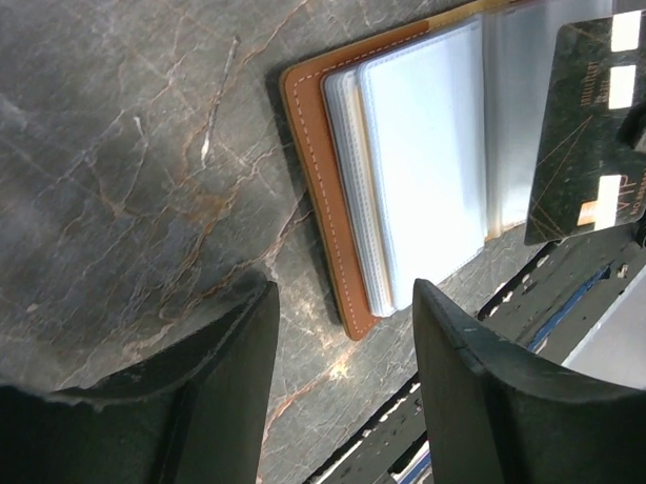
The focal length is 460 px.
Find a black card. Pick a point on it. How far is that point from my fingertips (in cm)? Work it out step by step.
Where the fingertips would meet: pixel (343, 290), depth ≈ 14.9 cm
Black card: pixel (625, 58), depth ≈ 14.3 cm
Ahead = object depth - fingertip depth = 14.3 - 14.9 = -0.6 cm
Right of the fingertips ≈ 9.0 cm
Down from the fingertips ≈ -7.4 cm
Distance = √(ahead² + right² + down²) = √((-0.6)² + 9.0² + (-7.4)²) = 11.7 cm
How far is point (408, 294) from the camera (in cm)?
17.5
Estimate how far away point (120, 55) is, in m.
0.103
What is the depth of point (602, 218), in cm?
18.1
